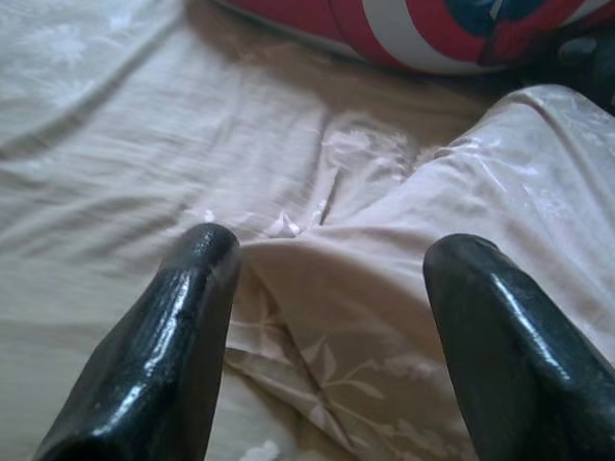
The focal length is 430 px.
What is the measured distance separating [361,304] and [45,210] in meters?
0.313

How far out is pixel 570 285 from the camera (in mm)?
332

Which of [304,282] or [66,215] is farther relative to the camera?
[66,215]

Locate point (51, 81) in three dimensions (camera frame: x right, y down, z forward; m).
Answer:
(-0.312, -0.181, 0.498)

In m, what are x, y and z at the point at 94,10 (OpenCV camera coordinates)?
(-0.317, -0.326, 0.606)

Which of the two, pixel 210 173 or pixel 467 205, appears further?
pixel 210 173

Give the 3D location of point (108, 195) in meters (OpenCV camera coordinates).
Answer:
(-0.203, -0.036, 0.421)

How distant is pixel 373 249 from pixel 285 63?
0.425m

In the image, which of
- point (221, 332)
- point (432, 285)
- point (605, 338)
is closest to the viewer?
point (221, 332)

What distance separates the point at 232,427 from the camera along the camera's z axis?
0.322 m

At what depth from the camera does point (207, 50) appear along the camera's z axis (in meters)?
0.621

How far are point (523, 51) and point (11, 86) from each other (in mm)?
713

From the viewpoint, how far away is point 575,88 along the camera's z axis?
0.615 meters

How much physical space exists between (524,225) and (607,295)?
0.085m

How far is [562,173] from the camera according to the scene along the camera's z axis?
47.0 cm

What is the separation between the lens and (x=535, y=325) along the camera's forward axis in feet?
0.214

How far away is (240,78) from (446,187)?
0.351 m

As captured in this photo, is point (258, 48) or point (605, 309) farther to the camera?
point (258, 48)

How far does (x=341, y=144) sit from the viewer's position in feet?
1.881

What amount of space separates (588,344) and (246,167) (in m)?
0.460

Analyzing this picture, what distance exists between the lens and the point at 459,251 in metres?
0.093

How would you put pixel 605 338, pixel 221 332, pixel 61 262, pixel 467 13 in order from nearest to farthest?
pixel 221 332 → pixel 605 338 → pixel 61 262 → pixel 467 13

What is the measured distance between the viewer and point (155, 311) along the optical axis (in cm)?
6.5
